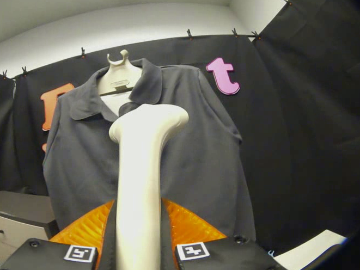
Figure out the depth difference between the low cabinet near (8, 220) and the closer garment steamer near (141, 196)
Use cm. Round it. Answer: 15
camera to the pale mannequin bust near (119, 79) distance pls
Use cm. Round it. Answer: 42
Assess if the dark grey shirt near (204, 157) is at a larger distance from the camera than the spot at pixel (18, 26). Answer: No.
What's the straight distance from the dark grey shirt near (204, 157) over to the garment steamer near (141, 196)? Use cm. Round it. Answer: 25
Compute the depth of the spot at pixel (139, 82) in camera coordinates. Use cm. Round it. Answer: 38
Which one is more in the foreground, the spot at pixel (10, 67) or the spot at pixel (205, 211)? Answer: spot at pixel (205, 211)
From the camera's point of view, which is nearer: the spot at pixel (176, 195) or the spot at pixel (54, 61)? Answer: spot at pixel (176, 195)
